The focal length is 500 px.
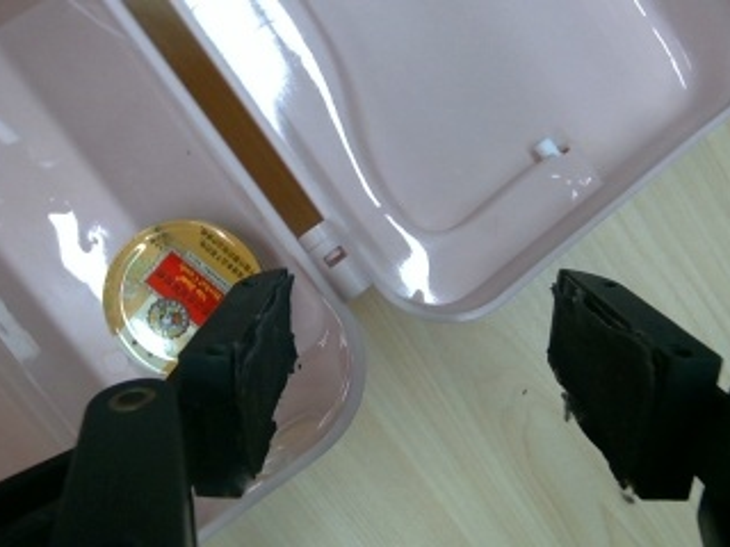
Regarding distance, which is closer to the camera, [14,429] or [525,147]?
[525,147]

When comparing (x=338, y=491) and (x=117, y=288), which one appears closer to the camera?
(x=117, y=288)

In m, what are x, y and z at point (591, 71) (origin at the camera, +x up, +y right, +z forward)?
(0.071, 0.080, 0.171)

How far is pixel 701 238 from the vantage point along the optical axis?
267 millimetres

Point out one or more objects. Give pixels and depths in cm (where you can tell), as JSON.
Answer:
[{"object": "tin", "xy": [176, 295], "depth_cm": 21.6}, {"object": "lid", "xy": [489, 115]}]

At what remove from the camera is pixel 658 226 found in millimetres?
264

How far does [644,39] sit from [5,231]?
280 mm

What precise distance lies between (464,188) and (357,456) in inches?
6.05

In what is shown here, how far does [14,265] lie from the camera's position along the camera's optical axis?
23.3 cm

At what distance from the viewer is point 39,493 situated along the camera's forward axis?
2.45 inches

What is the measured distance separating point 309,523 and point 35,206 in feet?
0.660

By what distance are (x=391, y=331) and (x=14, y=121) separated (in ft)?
0.664

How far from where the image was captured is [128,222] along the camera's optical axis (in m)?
0.236

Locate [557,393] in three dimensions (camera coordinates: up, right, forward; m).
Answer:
(-0.064, 0.102, 0.260)

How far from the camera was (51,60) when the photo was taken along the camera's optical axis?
23.2 centimetres

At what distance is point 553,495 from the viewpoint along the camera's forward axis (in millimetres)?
261

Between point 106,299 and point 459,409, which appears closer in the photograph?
point 106,299

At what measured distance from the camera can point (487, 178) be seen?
16.5cm
